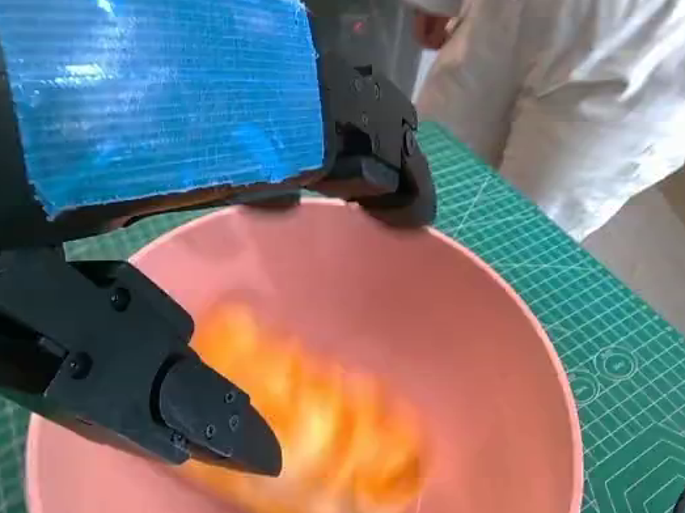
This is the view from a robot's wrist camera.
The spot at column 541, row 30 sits 530 mm from the camera.
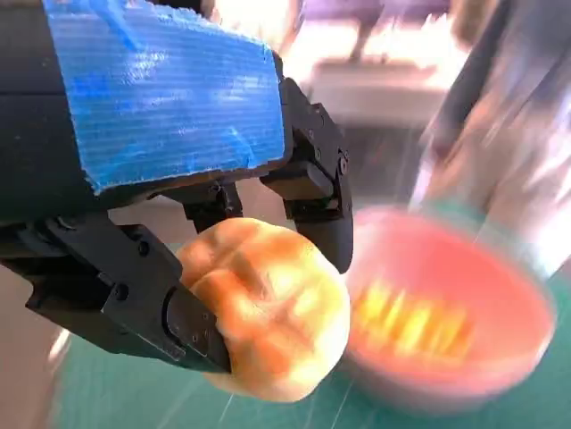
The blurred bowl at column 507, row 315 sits 304 mm from the camera.
